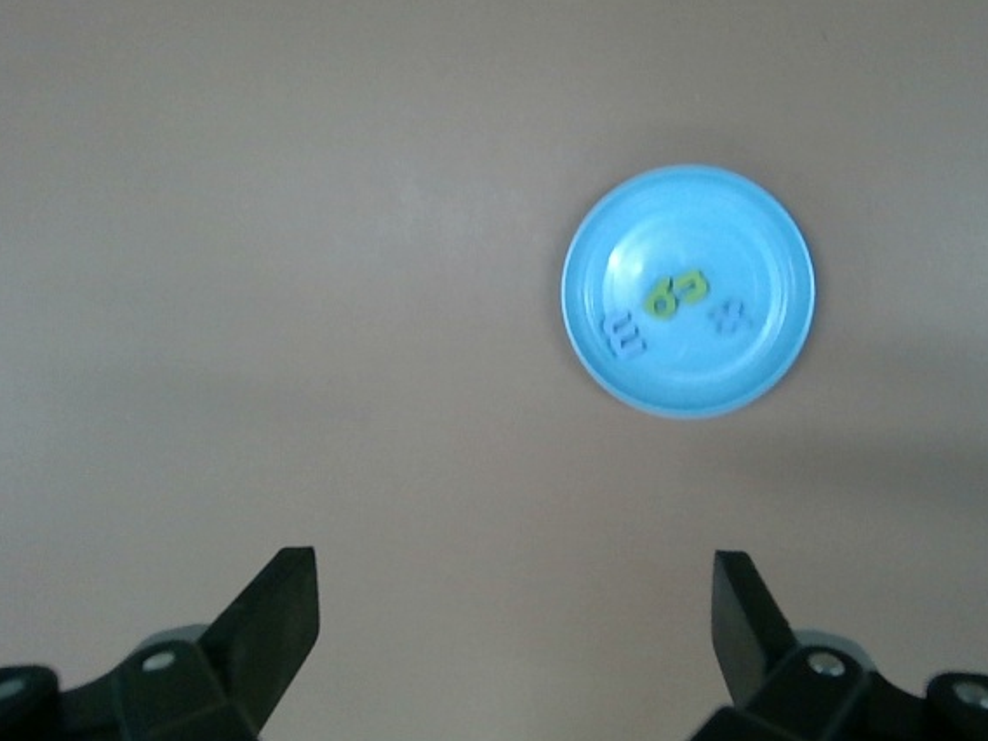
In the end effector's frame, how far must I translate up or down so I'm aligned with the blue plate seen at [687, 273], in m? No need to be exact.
up by 0.08 meters
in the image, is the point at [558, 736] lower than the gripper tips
yes
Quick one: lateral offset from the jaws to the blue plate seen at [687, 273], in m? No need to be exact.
right by 0.12 meters
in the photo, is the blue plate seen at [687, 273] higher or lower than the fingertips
higher
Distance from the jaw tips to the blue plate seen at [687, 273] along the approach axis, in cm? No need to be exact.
approximately 40 centimeters
